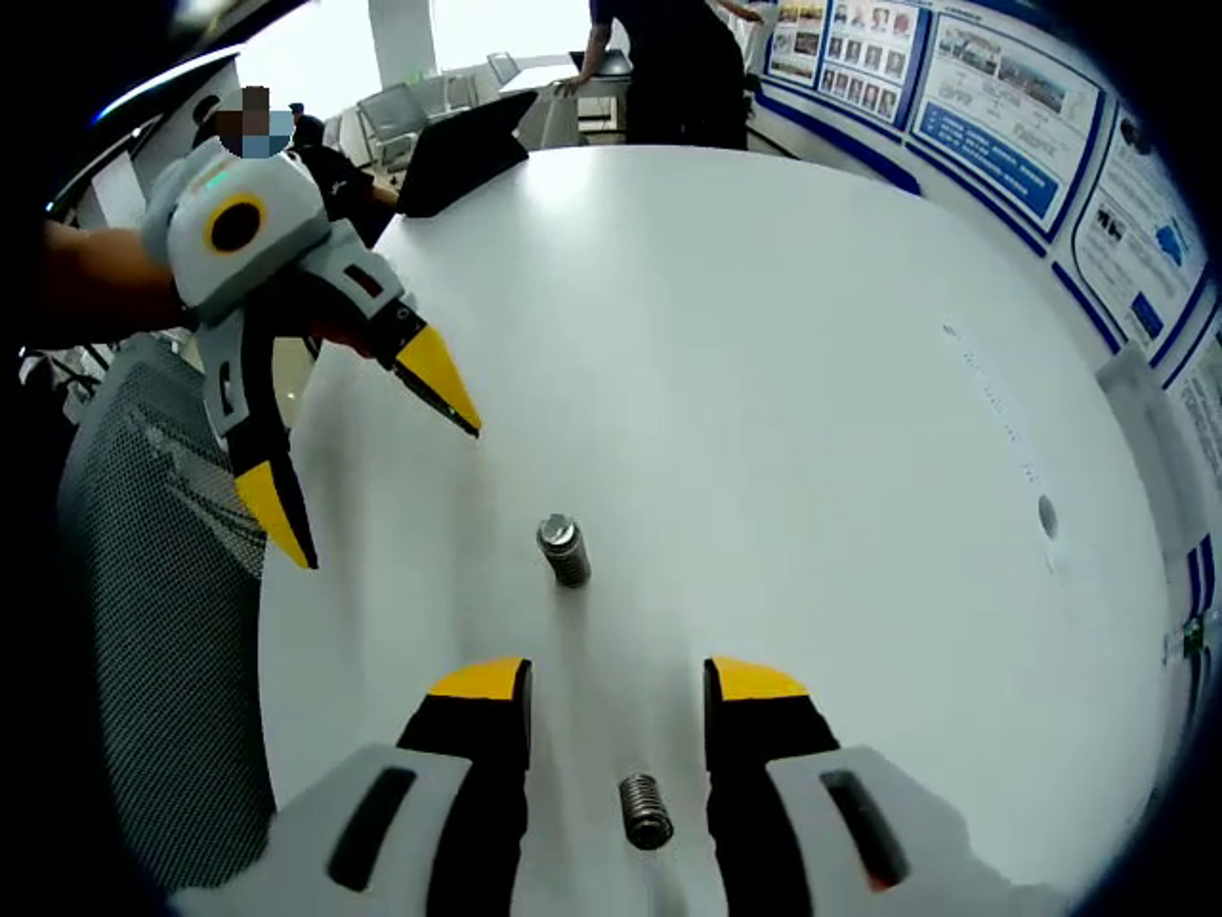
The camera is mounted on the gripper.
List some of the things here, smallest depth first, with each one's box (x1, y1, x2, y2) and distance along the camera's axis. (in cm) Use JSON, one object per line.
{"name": "metal screw", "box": [537, 514, 590, 588], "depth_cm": 13.5}
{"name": "black laptop", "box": [397, 90, 538, 218], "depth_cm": 36.0}

